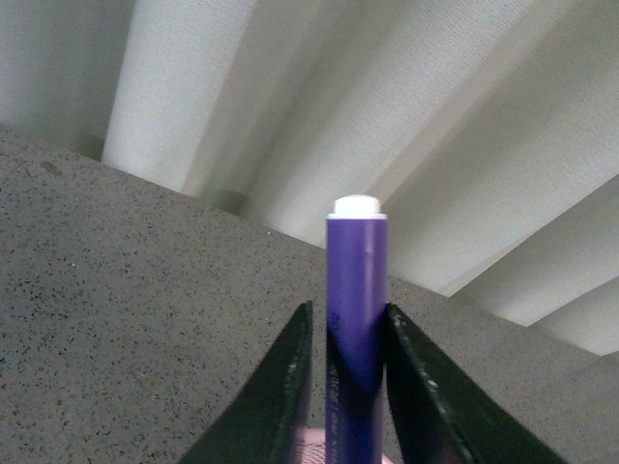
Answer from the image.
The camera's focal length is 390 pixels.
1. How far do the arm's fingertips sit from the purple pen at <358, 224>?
0.03 m.
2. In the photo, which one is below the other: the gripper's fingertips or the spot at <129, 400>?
The spot at <129, 400>.
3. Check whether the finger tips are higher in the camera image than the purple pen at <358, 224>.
No.
